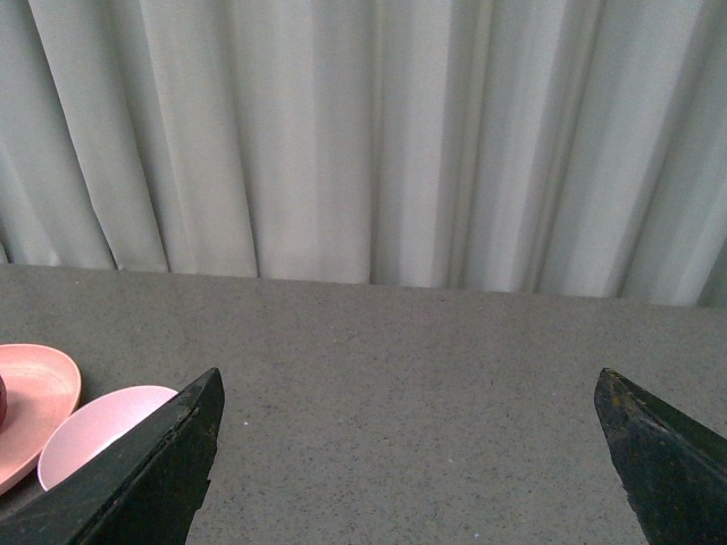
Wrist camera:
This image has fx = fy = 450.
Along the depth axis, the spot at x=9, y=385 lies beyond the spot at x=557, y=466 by 77 millimetres.
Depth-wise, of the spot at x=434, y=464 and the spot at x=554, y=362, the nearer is the spot at x=434, y=464.
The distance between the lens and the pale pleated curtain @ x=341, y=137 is 585 millimetres.
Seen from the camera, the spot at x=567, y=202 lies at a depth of 660 millimetres.
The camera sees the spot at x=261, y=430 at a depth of 456 millimetres.
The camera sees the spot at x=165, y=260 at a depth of 720 millimetres.
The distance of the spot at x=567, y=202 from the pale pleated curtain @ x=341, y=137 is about 343 millimetres.
